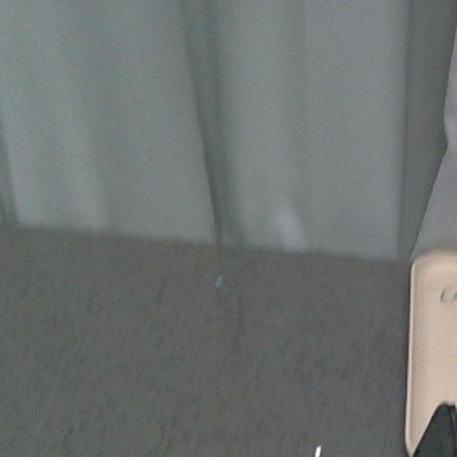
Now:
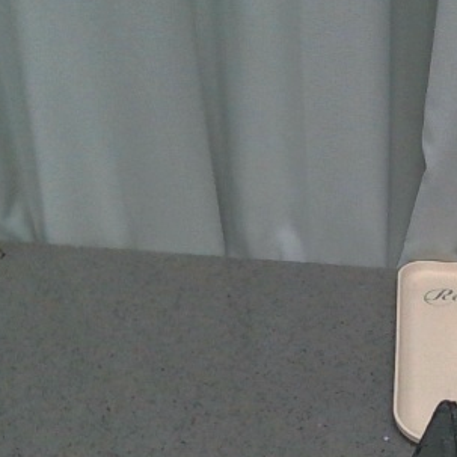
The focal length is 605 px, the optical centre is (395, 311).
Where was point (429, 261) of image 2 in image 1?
[447, 253]
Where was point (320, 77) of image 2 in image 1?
[326, 39]
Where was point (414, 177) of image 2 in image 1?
[432, 158]
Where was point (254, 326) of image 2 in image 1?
[246, 328]
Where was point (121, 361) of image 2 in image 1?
[90, 368]
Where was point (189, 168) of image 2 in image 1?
[175, 142]
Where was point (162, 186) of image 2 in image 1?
[145, 163]
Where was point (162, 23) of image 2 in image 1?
out of view
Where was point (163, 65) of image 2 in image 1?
[143, 21]
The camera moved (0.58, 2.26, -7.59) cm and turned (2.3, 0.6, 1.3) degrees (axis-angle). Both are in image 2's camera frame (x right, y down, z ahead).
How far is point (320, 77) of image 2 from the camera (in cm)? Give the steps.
Match in image 1: (326, 39)
Lens distortion: small
Corrected for the turn = (326, 39) rotated by (-2.3, -0.6, -1.3) degrees = (315, 69)
Shift in y = 69 - 77 = -8 px, too small to triangulate
Depth ~ 56.0 cm
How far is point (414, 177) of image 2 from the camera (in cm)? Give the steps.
Match in image 1: (432, 158)
Lens distortion: small
Corrected for the turn = (432, 158) rotated by (-2.3, -0.6, -1.3) degrees = (422, 183)
Shift in x = 422 - 414 = 8 px, too small to triangulate
Depth ~ 62.1 cm
